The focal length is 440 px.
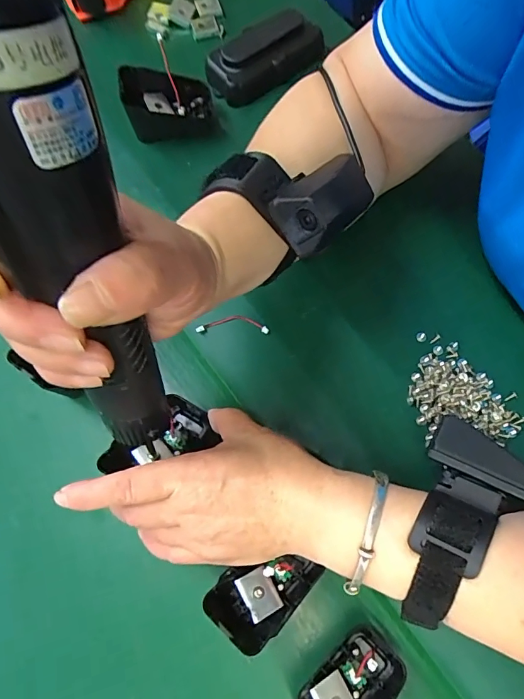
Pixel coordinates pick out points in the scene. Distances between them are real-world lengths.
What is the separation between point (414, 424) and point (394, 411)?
17mm

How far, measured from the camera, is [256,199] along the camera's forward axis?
24.7 centimetres

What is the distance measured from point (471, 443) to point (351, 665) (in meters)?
0.155

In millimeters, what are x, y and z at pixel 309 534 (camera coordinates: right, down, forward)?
(26, 98, 221)

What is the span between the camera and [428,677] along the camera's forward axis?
24.7 centimetres

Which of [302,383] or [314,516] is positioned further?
[302,383]

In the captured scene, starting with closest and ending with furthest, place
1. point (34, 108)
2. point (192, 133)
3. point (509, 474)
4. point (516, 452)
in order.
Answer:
point (34, 108) < point (509, 474) < point (516, 452) < point (192, 133)

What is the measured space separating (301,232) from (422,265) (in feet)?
0.507

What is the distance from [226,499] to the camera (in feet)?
0.747

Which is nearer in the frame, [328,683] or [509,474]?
[509,474]

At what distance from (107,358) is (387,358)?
0.208m

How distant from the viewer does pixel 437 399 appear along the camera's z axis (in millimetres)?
297

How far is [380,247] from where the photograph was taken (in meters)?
0.340

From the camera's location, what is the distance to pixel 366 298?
1.111 feet

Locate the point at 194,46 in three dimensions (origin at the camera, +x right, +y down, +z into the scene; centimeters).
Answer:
(-5.5, -27.0, 44.3)

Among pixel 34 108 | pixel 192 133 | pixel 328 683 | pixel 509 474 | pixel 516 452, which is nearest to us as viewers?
pixel 34 108

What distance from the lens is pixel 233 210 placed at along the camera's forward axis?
9.61 inches

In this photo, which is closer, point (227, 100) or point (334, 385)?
point (334, 385)

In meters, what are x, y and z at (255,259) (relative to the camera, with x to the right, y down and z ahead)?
(-0.001, -0.046, 0.246)

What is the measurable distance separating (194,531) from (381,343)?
0.613 ft

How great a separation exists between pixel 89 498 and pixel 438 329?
0.834 ft

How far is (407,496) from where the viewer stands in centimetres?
21.6

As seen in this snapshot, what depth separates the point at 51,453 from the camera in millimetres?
323
